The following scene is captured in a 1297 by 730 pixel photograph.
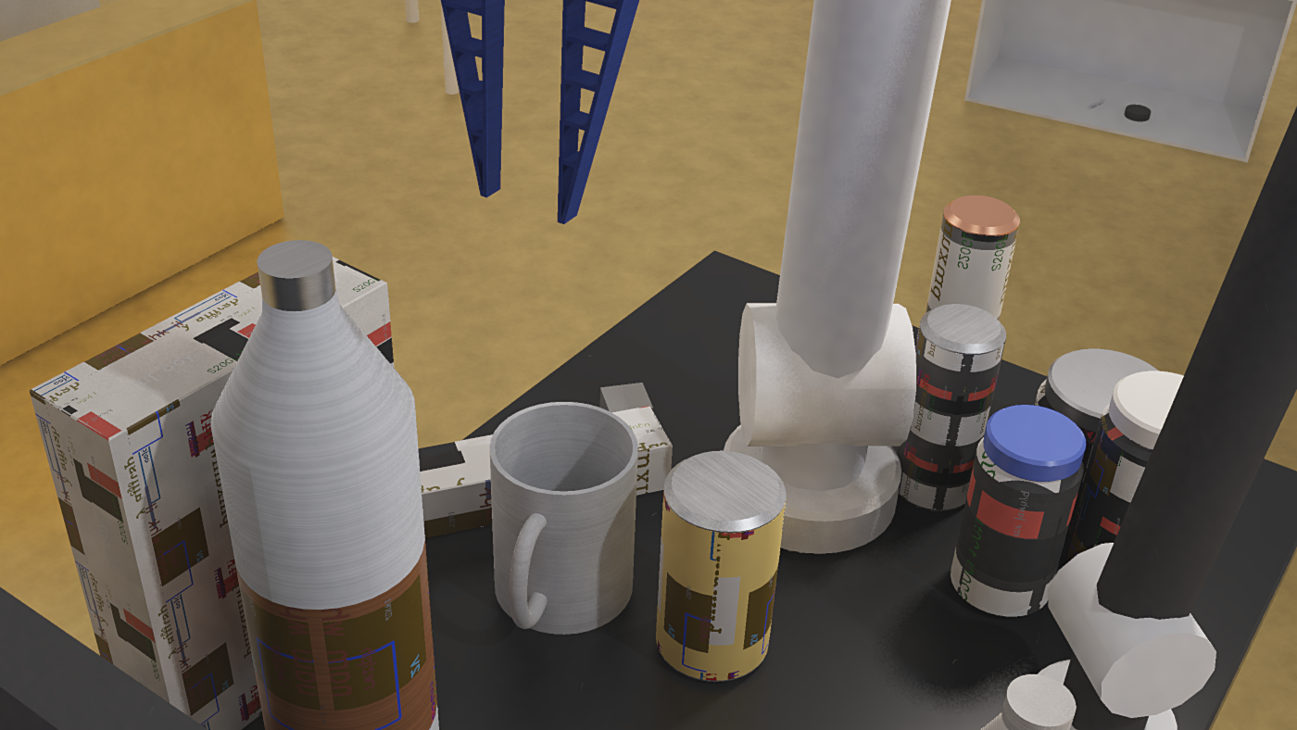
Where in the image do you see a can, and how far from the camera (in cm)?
(718,564), 76.0 cm

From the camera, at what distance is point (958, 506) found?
3.090 ft

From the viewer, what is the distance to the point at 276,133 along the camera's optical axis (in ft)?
8.794

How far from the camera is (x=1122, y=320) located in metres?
2.259

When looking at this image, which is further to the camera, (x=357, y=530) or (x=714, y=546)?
(x=714, y=546)

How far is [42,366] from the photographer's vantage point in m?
2.059

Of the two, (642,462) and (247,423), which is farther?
(642,462)

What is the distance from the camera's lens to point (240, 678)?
0.759m

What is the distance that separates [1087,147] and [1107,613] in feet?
7.227

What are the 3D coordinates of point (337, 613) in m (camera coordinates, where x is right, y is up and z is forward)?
(-0.139, -0.112, 0.642)

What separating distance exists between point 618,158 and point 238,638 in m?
1.978

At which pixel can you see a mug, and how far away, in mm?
(563, 524), 793 mm

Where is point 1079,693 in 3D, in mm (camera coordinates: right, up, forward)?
(224, -170, 743)

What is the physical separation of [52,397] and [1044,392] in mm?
592

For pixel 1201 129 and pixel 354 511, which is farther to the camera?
pixel 1201 129

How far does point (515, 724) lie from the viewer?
78.7cm

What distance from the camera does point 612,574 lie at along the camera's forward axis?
832mm

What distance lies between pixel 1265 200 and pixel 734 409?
1.604 ft

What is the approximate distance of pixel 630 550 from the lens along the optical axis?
0.843m
